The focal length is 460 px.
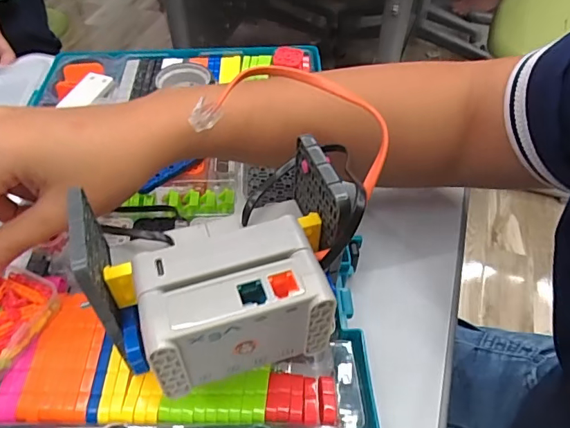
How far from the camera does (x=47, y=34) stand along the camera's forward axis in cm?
81.6

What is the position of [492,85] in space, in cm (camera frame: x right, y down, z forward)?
(13.0, -8.0, 30.2)

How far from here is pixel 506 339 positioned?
1.589 feet

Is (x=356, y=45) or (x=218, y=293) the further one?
(x=356, y=45)

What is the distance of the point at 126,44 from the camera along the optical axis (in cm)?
183.2

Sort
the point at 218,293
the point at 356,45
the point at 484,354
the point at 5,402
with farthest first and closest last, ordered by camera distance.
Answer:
the point at 356,45, the point at 484,354, the point at 5,402, the point at 218,293

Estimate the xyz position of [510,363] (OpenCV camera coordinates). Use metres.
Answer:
(0.207, 0.139, 0.446)

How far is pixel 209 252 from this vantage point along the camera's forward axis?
193 millimetres

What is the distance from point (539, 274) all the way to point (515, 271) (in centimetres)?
4.9

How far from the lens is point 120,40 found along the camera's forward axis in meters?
1.801

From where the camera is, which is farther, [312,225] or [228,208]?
[228,208]

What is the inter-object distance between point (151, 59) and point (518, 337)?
45.6 centimetres

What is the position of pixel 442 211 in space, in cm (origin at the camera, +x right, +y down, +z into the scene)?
(12.6, -0.2, 38.3)

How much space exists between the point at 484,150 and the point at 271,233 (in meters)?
0.179

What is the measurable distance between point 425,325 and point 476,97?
5.92 inches

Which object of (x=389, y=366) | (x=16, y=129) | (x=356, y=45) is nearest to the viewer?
(x=16, y=129)

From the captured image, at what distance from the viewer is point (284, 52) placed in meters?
0.431

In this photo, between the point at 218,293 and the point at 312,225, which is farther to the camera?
the point at 312,225

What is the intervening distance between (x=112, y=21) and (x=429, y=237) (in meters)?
1.784

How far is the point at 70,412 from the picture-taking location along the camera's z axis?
235mm

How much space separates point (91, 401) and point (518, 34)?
119.3 cm

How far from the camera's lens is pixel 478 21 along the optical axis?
1.625m

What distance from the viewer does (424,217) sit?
0.384m
